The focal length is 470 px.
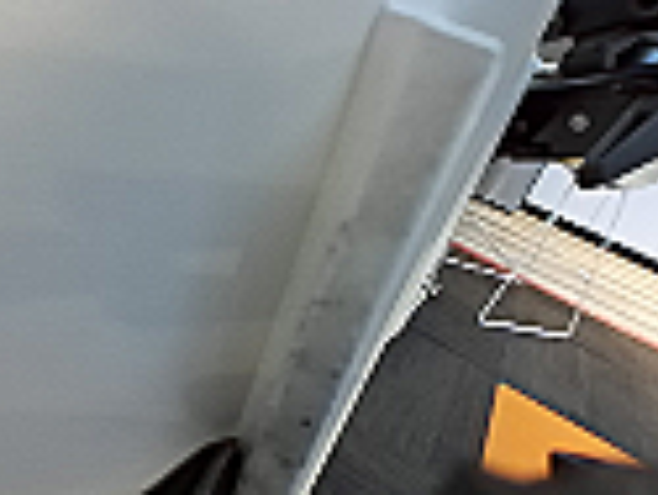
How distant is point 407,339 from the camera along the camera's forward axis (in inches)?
76.98

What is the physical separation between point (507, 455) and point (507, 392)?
0.327 metres

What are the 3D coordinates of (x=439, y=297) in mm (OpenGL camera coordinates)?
(535, -245, -2321)

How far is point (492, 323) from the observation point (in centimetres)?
226.0

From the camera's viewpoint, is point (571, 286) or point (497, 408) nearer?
point (497, 408)

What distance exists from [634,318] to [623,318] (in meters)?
0.064

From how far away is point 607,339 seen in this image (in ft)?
8.167

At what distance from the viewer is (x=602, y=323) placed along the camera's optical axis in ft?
8.627

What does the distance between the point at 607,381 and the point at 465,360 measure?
726 millimetres

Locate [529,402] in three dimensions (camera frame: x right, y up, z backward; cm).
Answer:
(77.3, -60.3, -184.9)

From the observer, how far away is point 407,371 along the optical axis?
5.898 feet

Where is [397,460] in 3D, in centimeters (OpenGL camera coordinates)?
(20.7, -65.1, -143.0)

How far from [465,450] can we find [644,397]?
1120mm

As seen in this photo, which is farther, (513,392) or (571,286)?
(571,286)

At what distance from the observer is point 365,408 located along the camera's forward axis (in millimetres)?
1567

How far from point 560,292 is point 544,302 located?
0.171 meters

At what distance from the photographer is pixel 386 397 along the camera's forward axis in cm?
164.2

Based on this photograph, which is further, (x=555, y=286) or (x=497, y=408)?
(x=555, y=286)

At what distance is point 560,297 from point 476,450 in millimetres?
1463

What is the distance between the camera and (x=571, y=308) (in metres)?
2.687

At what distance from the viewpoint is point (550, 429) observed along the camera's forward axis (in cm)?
175.4
